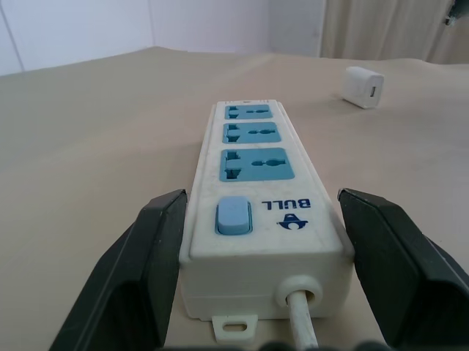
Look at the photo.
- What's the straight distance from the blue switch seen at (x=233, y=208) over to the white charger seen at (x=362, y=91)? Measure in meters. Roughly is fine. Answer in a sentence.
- distance from the blue switch seen at (x=233, y=208) to the white charger seen at (x=362, y=91) is roughly 0.26m
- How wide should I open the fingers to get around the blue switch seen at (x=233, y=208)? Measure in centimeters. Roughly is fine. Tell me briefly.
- Measured across, the blue switch seen at (x=233, y=208) comes to 1cm.
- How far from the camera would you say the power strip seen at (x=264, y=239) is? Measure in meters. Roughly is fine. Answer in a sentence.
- From the viewpoint of this photo, the power strip seen at (x=264, y=239) is 0.09m away.
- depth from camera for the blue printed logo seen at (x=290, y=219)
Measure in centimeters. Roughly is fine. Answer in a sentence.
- The blue printed logo seen at (x=290, y=219) lies at roughly 10cm from the camera.
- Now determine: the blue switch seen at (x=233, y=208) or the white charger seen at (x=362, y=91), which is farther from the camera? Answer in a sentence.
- Measured from the camera, the farther of the blue switch seen at (x=233, y=208) and the white charger seen at (x=362, y=91) is the white charger.
